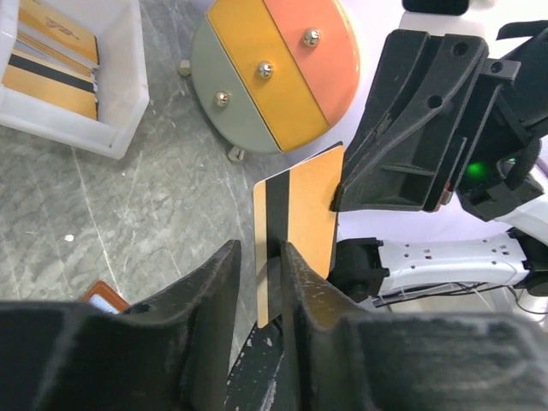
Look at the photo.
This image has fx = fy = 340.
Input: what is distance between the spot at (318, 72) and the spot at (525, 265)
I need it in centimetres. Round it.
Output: 37
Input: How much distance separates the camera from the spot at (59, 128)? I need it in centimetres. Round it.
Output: 29
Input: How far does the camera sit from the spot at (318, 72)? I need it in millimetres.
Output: 432
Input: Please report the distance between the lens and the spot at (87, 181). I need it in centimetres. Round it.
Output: 33
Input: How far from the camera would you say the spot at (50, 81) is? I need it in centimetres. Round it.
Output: 32
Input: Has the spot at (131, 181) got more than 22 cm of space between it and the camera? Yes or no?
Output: Yes.
